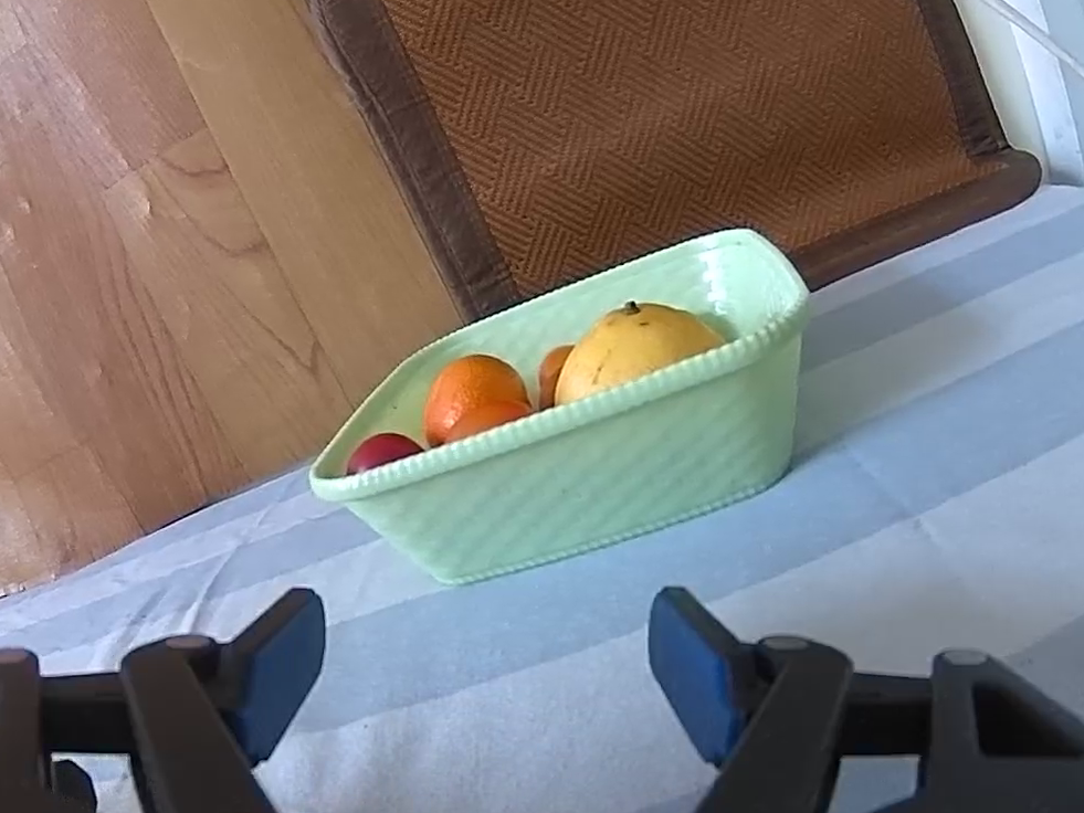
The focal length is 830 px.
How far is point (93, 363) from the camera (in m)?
0.52
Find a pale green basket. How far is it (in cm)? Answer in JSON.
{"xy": [670, 445], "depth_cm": 23.0}
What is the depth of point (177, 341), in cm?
51.5
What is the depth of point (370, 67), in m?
0.44
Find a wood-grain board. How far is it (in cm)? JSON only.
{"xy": [19, 236], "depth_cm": 48.8}
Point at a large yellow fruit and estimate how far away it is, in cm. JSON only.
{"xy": [633, 341], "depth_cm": 24.3}
